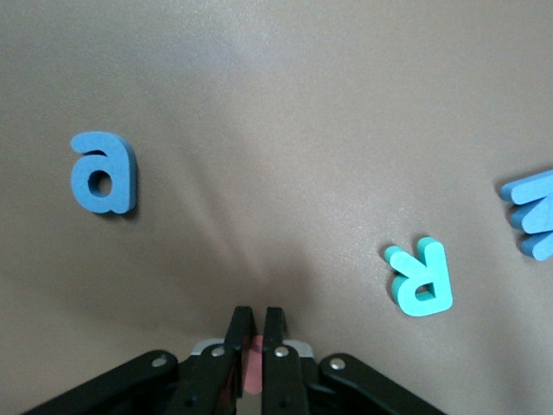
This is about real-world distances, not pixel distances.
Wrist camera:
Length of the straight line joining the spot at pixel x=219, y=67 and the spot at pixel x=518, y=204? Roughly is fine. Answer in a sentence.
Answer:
The 3D distance between the spot at pixel x=219, y=67 and the spot at pixel x=518, y=204 comes to 150 millimeters.
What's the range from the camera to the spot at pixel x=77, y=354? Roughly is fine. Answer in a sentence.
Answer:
Seen from the camera, the spot at pixel x=77, y=354 lies at a depth of 153 millimeters.
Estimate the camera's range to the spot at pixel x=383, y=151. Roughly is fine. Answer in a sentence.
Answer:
The spot at pixel x=383, y=151 has a depth from the camera of 148 millimeters.
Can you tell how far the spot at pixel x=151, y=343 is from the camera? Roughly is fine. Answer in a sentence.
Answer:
The depth of the spot at pixel x=151, y=343 is 155 millimeters.
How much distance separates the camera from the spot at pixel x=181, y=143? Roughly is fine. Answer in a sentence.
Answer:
From the lens, the spot at pixel x=181, y=143 is about 142 millimeters away.
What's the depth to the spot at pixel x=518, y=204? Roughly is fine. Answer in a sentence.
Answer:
The camera depth at the spot at pixel x=518, y=204 is 156 millimeters.
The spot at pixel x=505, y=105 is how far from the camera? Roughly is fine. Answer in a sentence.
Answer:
From the lens, the spot at pixel x=505, y=105 is about 148 millimeters away.
